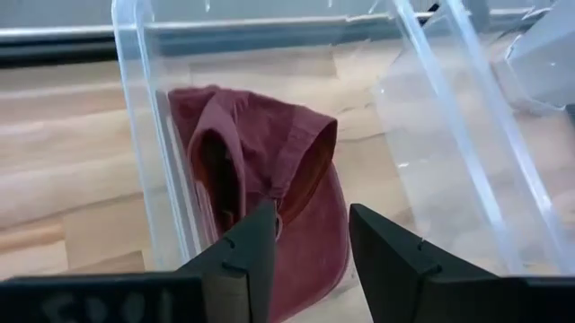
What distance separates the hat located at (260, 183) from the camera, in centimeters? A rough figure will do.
21cm, roughly.

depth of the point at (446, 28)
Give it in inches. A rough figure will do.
Roughly 9in.

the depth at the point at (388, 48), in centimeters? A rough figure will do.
About 40cm from the camera.

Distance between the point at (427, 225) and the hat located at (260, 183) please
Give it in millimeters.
~226mm

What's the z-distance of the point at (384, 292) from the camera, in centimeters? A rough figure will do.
I'd estimate 8cm.

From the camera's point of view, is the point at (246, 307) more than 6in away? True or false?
false

